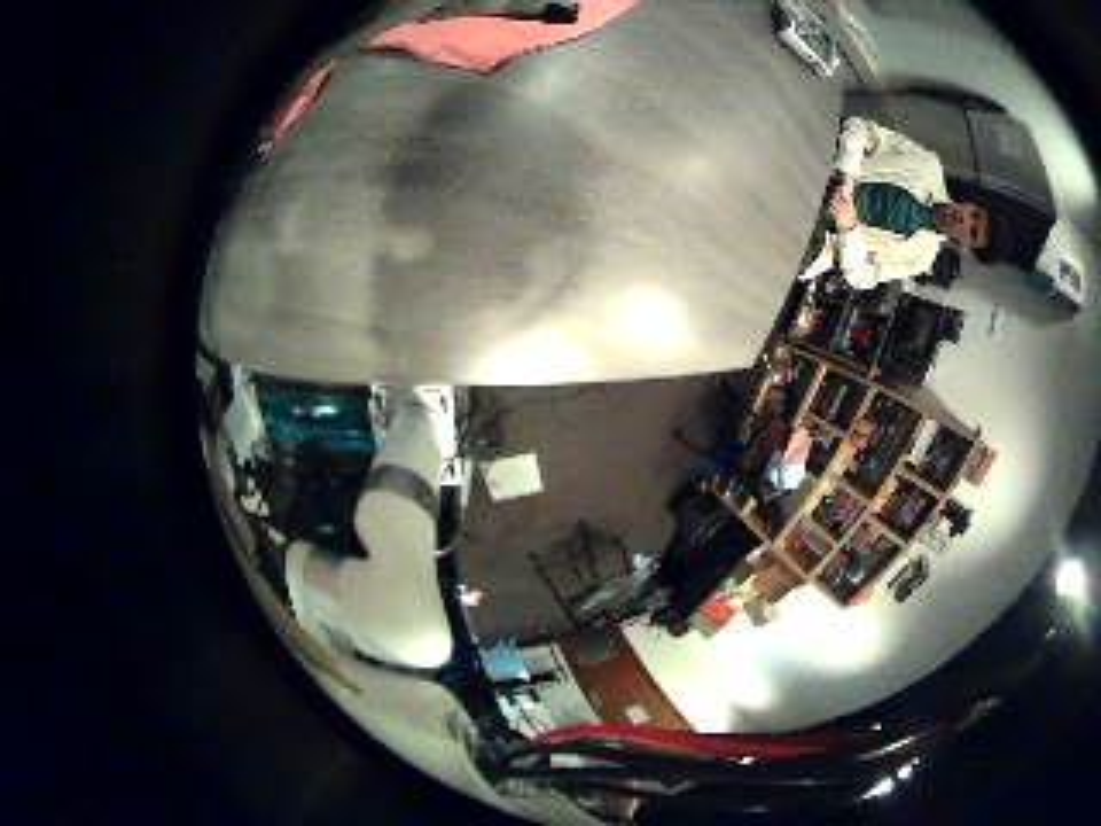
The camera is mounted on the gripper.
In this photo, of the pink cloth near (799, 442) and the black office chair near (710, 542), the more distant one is the black office chair.
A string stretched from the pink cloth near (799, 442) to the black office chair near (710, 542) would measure 57 inches.
